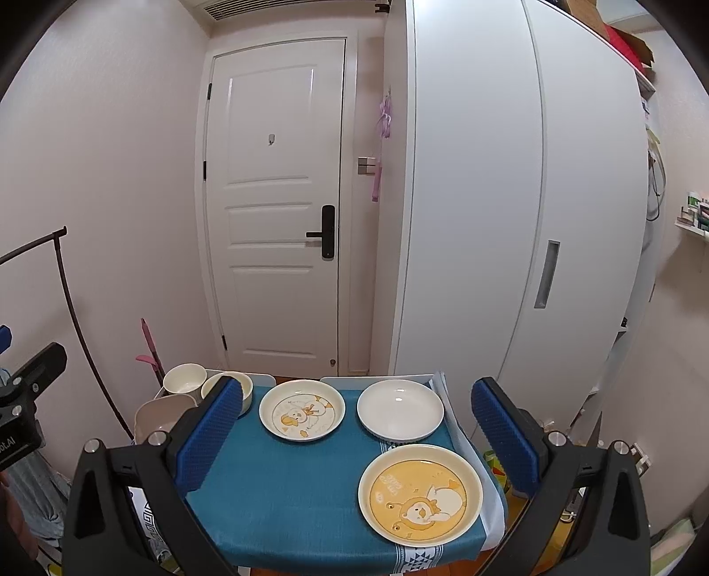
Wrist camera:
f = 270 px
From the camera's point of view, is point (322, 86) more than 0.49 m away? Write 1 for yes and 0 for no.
1
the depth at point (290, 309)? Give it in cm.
147.6 cm
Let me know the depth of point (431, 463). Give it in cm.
39.1 cm
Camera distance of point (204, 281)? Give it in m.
1.370 m
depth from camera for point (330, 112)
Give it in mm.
1085 mm
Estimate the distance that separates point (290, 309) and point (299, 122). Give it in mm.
997 mm
